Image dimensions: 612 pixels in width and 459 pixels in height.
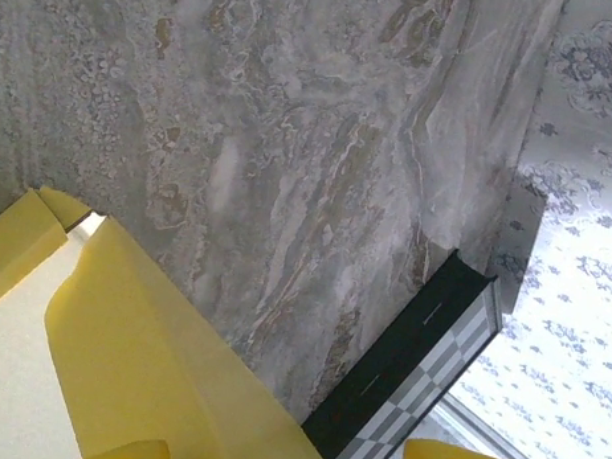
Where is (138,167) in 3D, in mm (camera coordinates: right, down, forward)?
(-57, -21, 176)

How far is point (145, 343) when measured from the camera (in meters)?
0.122

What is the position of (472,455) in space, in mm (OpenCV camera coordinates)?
(25, 34, 78)

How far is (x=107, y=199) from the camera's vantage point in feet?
0.570

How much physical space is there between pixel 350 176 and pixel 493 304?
0.948ft

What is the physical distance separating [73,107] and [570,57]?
1.077 ft

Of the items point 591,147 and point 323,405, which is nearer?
point 591,147

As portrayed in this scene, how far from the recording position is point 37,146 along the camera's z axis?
146 mm

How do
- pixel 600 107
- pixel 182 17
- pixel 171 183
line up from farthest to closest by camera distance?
1. pixel 600 107
2. pixel 171 183
3. pixel 182 17

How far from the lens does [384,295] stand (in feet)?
1.324

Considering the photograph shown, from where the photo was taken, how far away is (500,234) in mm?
523

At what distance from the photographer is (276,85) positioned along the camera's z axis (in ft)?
0.660

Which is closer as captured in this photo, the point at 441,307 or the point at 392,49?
the point at 392,49

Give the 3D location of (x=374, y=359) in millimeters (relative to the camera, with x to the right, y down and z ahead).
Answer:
(58, 111, 443)

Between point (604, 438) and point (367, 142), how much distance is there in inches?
21.54

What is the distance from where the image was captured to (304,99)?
0.217 meters

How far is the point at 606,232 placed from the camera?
16.73 inches

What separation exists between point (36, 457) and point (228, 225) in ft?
0.428

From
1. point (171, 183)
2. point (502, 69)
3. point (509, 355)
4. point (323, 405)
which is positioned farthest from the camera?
point (509, 355)

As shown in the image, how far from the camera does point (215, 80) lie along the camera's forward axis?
18.0 centimetres

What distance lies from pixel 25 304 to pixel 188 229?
0.068 metres

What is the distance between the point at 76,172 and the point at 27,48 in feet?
0.133

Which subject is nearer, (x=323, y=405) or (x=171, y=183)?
(x=171, y=183)
